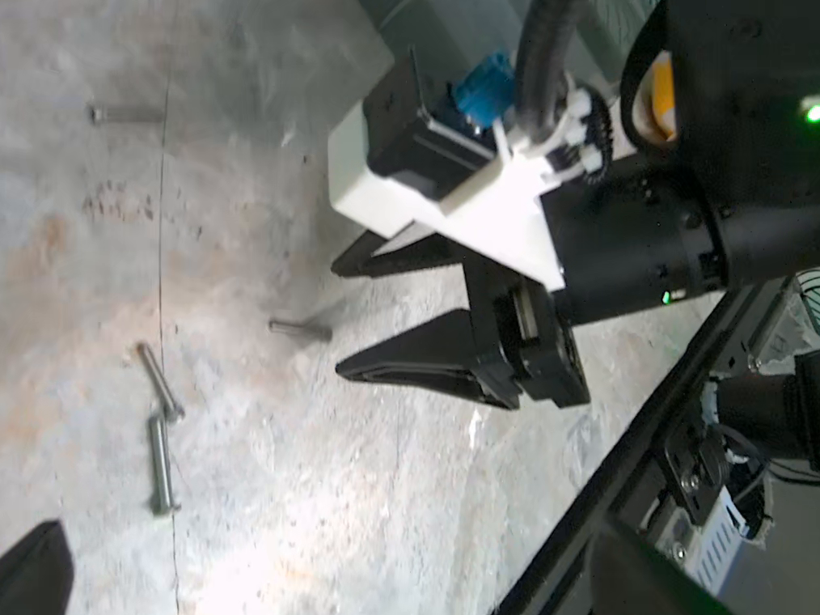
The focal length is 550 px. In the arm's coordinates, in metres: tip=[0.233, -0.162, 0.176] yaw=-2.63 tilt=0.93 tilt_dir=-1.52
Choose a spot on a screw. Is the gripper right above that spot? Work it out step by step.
Screw: pixel (167, 506)
Going straight down, the gripper lands at: (131, 474)
Gap right in the image ≈ 0.015 m
Gap up in the image ≈ -0.013 m
Image right, in the arm's axes = (cos(yaw), sin(yaw)) = (cos(-2.63), sin(-2.63)) = (-0.872, -0.490)
Image up, in the arm's axes = (-sin(yaw), cos(yaw)) = (0.490, -0.872)
Move = gap right · image right + gap up · image up = 0.015 · (-0.872, -0.490) + (-0.013) · (0.490, -0.872) = (-0.019, 0.004) m
New position = tip + move = (0.233, -0.162) + (-0.019, 0.004) = (0.214, -0.158) m
Length of the move = √((-0.019)² + 0.004²) = 0.019 m
Lined up (within 0.02 m)? 0.019 < 0.02, so yes
